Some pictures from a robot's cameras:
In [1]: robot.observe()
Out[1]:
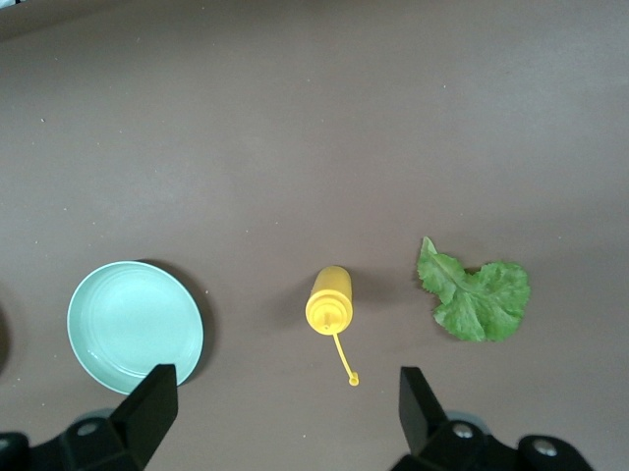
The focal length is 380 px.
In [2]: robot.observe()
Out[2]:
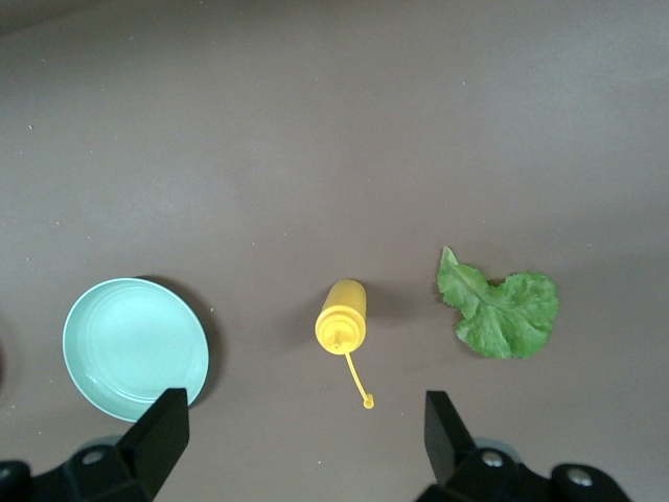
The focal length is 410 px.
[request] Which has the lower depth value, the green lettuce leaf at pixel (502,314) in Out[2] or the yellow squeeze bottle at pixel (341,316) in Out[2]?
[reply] Of the green lettuce leaf at pixel (502,314) in Out[2] and the yellow squeeze bottle at pixel (341,316) in Out[2], the shallower in depth is the yellow squeeze bottle.
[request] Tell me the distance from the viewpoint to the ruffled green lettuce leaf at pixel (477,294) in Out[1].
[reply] From where the picture was taken, the ruffled green lettuce leaf at pixel (477,294) in Out[1] is about 49.8cm away.
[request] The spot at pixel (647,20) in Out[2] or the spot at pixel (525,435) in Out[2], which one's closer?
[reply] Of the spot at pixel (525,435) in Out[2] and the spot at pixel (647,20) in Out[2], the one in front from the camera's view is the spot at pixel (647,20) in Out[2].
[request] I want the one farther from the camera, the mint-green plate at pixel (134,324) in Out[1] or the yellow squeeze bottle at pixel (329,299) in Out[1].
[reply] Comparing the mint-green plate at pixel (134,324) in Out[1] with the yellow squeeze bottle at pixel (329,299) in Out[1], the object at greater depth is the mint-green plate.
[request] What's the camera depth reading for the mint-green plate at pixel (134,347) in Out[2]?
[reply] The depth of the mint-green plate at pixel (134,347) in Out[2] is 54.6cm.
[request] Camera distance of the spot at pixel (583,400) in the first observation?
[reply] As far as I can tell, the spot at pixel (583,400) in the first observation is 51.6cm from the camera.
